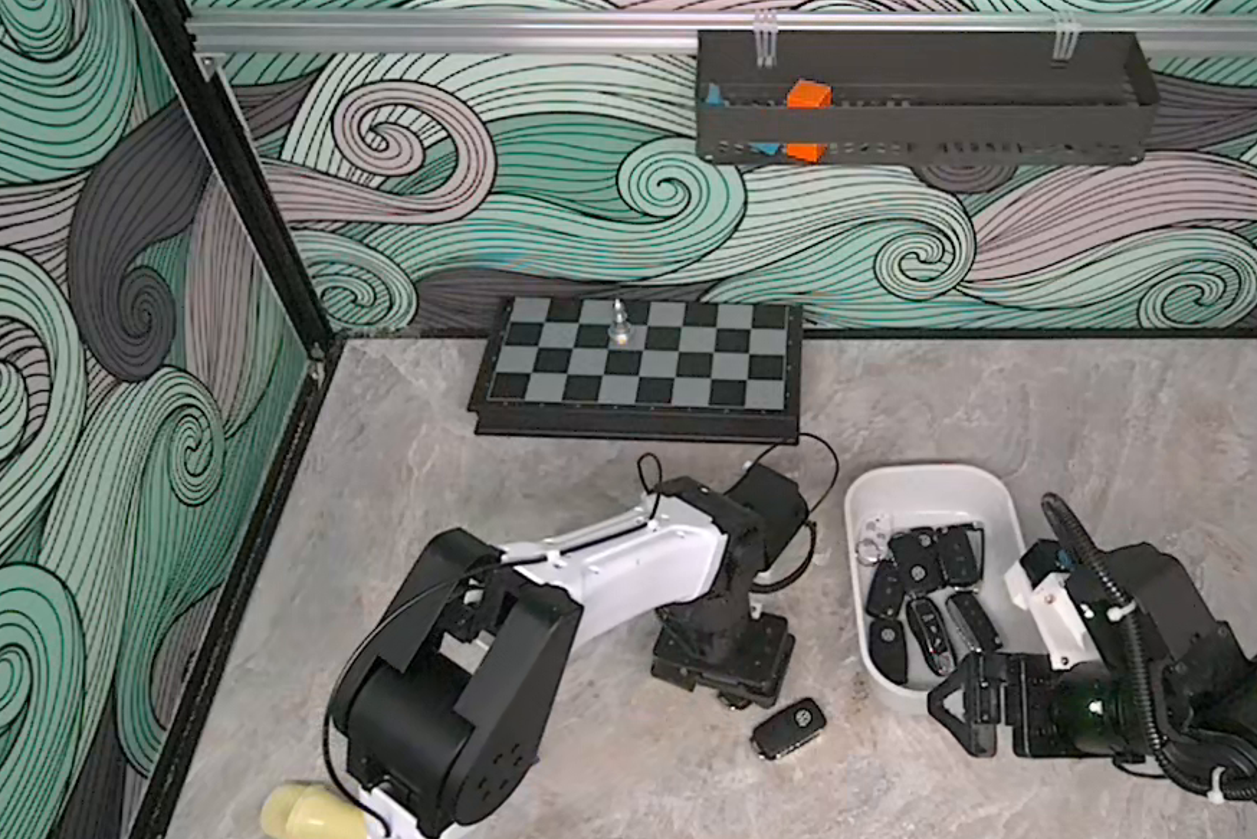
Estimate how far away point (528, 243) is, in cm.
119.7
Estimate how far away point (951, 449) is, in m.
1.137
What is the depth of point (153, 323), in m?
0.955
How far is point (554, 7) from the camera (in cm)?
97.1
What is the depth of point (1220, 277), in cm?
123.1
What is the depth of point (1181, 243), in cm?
117.9
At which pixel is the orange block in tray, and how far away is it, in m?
(803, 94), 0.886 m
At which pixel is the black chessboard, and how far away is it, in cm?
(552, 367), 115.9 cm
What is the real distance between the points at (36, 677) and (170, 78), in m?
0.550
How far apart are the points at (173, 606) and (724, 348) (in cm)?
60.2
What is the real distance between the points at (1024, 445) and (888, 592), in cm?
25.4
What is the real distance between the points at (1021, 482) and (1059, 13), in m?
0.464
